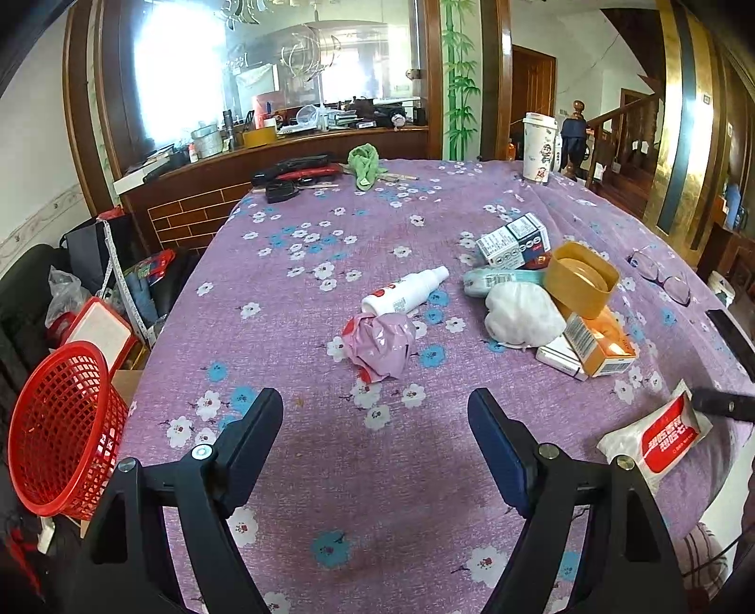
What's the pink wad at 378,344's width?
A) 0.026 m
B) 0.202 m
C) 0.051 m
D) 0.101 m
C
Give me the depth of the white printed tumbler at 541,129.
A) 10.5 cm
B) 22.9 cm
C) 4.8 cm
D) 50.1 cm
D
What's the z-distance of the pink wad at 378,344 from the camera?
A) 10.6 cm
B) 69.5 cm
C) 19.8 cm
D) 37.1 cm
C
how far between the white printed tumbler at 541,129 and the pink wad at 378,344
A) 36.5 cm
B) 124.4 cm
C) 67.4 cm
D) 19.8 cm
C
